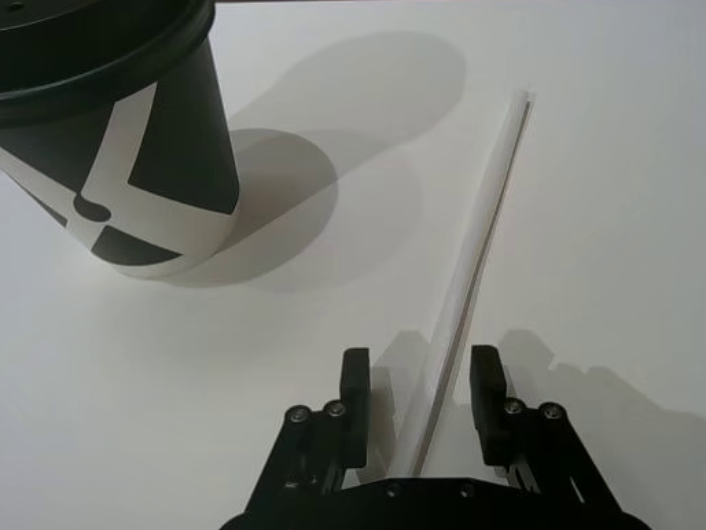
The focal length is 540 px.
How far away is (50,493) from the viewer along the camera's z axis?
17.1 centimetres

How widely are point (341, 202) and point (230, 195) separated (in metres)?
0.05

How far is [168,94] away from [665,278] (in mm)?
178

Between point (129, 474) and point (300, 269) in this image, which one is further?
point (300, 269)

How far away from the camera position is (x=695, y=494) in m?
0.15

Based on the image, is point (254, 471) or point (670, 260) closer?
point (254, 471)

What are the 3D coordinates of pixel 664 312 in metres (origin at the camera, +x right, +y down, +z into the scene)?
(0.109, 0.017, 0.182)

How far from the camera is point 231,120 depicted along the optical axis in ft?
0.91

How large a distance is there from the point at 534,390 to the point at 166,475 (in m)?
0.12

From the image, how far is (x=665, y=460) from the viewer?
15.3cm

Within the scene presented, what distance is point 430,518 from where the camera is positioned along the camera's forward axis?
106 mm

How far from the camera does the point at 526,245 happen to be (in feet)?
0.68

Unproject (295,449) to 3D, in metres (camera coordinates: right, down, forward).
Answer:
(-0.014, 0.047, 0.140)

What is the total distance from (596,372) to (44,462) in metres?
0.18

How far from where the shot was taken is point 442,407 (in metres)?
0.17

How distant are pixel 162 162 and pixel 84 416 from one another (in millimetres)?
90

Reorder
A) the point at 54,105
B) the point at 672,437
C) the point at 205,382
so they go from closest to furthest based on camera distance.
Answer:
the point at 54,105, the point at 672,437, the point at 205,382

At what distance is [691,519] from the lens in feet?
0.47

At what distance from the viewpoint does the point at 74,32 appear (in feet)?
0.44

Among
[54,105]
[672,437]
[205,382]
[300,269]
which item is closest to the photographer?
[54,105]

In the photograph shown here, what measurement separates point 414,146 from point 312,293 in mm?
90

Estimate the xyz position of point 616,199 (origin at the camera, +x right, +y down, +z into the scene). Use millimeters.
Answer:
(109, -27, 215)
